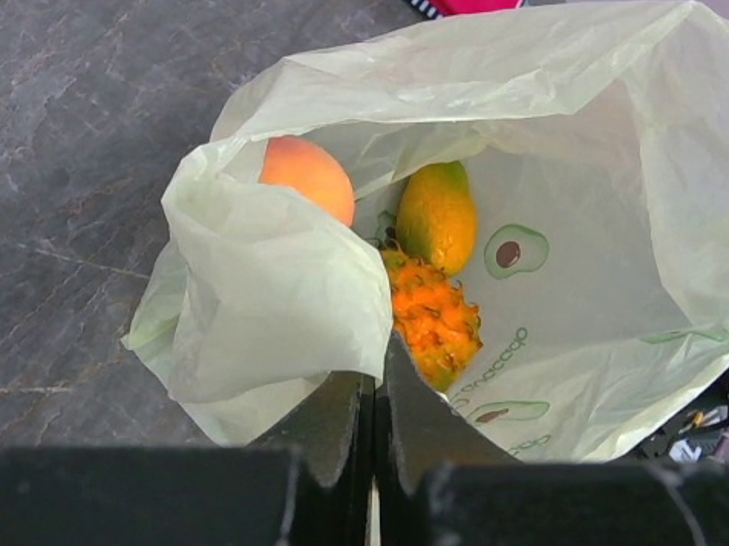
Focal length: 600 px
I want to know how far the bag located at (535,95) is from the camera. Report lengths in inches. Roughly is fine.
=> I'd estimate 8 inches.
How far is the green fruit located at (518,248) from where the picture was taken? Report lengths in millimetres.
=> Somewhere near 382 millimetres.
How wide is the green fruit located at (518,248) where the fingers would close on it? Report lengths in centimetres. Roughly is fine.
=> It measures about 3 centimetres.
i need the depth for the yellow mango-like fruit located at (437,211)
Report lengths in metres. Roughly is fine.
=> I'd estimate 0.39 metres.
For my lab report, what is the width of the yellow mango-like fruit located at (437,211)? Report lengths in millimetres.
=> Around 52 millimetres, I'd say.
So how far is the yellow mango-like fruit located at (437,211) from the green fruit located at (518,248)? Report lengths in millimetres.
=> The distance is about 57 millimetres.
